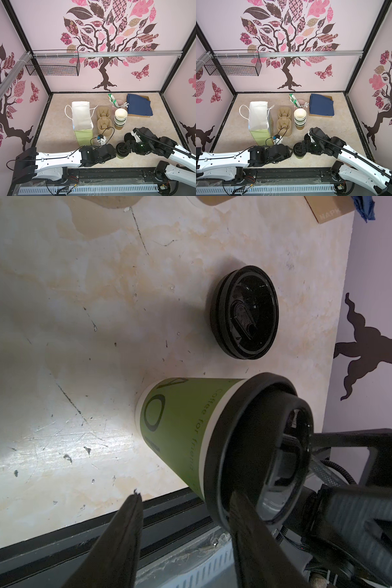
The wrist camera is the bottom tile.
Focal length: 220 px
what's the side-to-side gap from the fingers to the olive-green paper cup @ [172, 427]
I need it in centimetres.
Left: 0.7 cm
After going 12 cm forward, am I still short of the olive-green paper cup @ [172, 427]? True or false?
False
